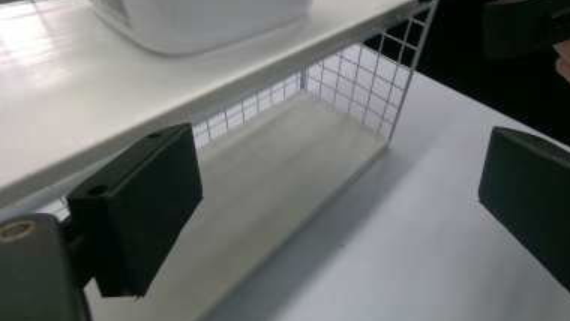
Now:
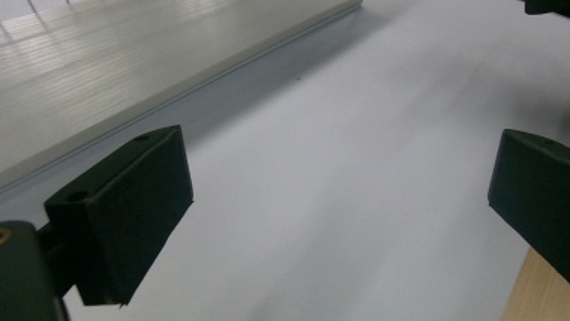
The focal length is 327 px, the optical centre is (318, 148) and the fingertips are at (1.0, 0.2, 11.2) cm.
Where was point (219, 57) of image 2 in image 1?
[277, 238]
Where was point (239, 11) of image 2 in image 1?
[287, 174]
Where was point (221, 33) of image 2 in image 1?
[274, 207]
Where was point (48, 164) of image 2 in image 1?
out of view
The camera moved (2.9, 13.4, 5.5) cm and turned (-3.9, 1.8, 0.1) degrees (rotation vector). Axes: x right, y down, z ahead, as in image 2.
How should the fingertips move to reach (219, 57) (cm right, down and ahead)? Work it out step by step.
Match in image 1: (277, 238)
Lens distortion: small
With the camera's turn undone = (277, 238) rotated by (3.9, -1.8, -0.1) degrees = (267, 215)
Parallax in y = 215 - 57 = 158 px
Pixels from centre = 215 - 148 = 67 px
Depth = (focal length × move down - pixels from centre × move ahead) / parallax = (327 × 13.4 - 67 × 5.5) / 158 = (4381.8 - 368.5) / 158 = 4013.3 / 158 = 25.4 cm
Right of the camera = (x - centre x) × depth / focal length = (219 - 318) × 25.4 / 327 = -7.7 cm
Down from the camera = (y - centre y) × depth / focal length = (57 - 148) × 25.4 / 327 = -7.1 cm
From the fingertips = (right, down, depth) - fingertips = (-7.7, -7.1, 25.4) - (1.0, 0.2, 11.2) = (-8.7, -7.3, 14.2) cm
If I closed now, would that point be between the fingertips? no
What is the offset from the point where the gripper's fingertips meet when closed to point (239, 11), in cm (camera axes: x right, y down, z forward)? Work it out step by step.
Match in image 1: (287, 174)
Lens distortion: small
With the camera's turn undone = (287, 174) rotated by (3.9, -1.8, -0.1) degrees = (277, 152)
Parallax in y = 152 - 11 = 141 px
Pixels from centre = 152 - 148 = 4 px
Depth = (focal length × move down - pixels from centre × move ahead) / parallax = (327 × 13.4 - 4 × 5.5) / 141 = (4381.8 - 22) / 141 = 4359.8 / 141 = 30.9 cm
Right of the camera ≈ -7.5 cm
Down from the camera ≈ -13.1 cm
From the fingertips = (right, down, depth) - fingertips = (-7.5, -13.1, 30.9) - (1.0, 0.2, 11.2) = (-8.5, -13.3, 19.7) cm
If I closed now, would that point be between the fingertips? no
